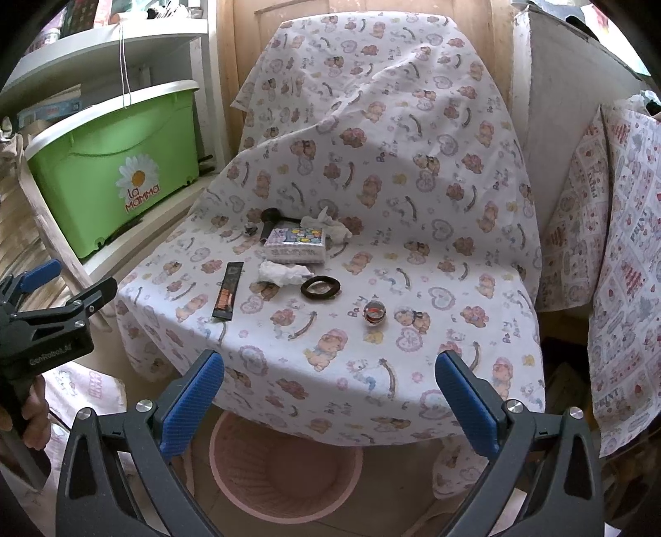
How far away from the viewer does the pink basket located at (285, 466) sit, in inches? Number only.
17.6
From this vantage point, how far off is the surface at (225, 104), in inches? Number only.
20.1
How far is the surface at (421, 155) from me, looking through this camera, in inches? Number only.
11.3
